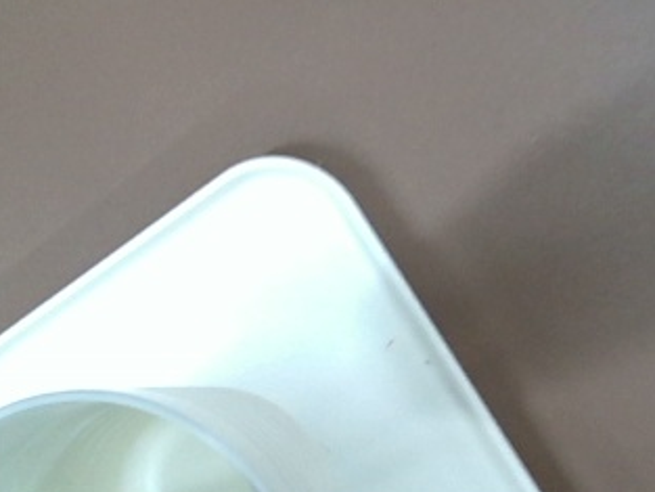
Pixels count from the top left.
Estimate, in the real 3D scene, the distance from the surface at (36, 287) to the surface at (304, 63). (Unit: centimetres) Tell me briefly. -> Just about 13.9 centimetres.
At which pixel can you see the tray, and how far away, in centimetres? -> (386, 317), 28.1 centimetres
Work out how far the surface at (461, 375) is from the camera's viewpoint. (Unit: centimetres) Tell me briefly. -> Depth: 27.3 centimetres.
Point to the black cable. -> I don't see the black cable anywhere in the frame.
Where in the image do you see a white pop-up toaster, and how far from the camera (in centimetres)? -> This photo doesn't show any white pop-up toaster.
